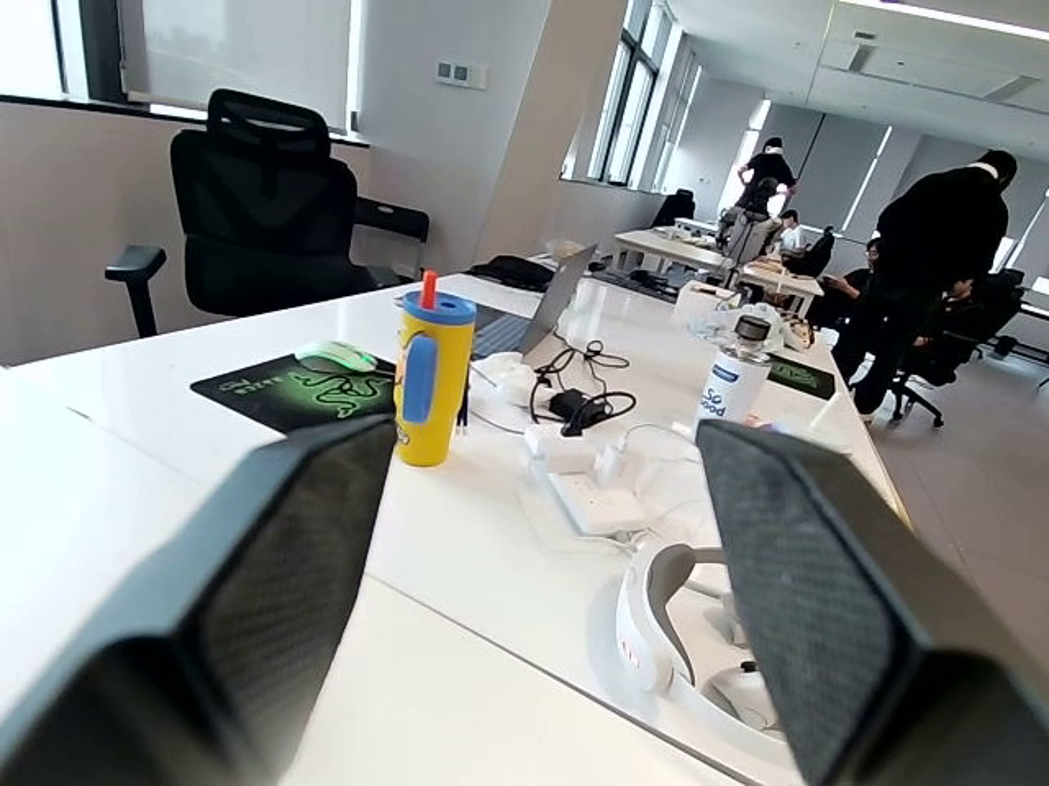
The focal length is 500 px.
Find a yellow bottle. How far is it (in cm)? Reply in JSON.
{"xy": [438, 320], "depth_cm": 53.5}
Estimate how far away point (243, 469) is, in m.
0.07
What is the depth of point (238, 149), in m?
1.50
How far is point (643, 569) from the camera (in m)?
0.45
